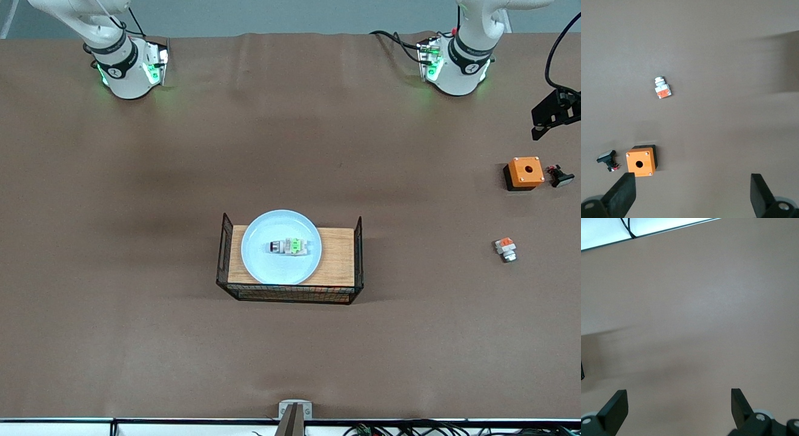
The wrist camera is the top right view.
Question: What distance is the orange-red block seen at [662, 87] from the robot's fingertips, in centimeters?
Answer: ~44.6 cm

